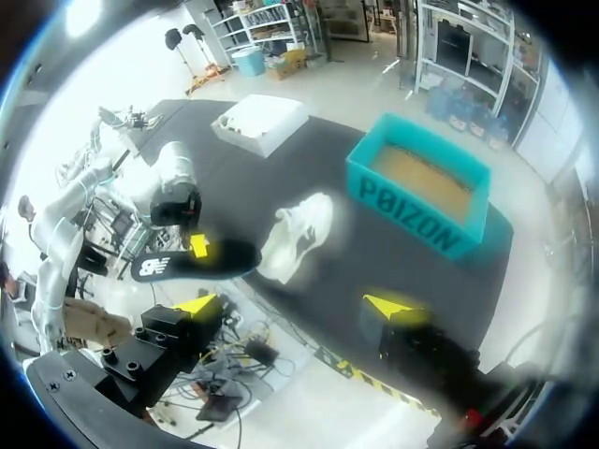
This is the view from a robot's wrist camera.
If the wrist turned the camera away from the teal shoebox, would it be turning left or right?

left

After a 180-degree roll of the camera about its lens axis, is the teal shoebox pictured to the right or left of the shoe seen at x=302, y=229?

left

